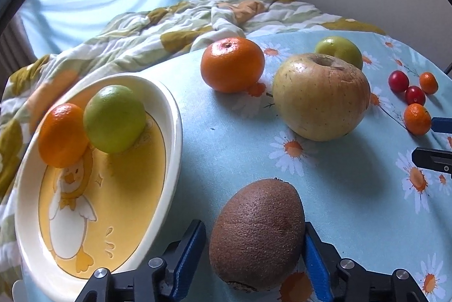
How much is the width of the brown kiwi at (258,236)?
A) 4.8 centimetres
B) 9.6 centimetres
A
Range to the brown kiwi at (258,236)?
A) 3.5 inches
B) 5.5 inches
A
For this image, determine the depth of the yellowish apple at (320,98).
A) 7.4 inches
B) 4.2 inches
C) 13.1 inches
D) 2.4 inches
B
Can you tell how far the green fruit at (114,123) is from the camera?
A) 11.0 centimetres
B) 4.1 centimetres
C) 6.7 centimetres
A
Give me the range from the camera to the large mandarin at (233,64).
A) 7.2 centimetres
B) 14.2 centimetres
B
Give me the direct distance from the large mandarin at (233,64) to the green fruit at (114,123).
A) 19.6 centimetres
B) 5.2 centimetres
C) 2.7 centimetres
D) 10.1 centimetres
D
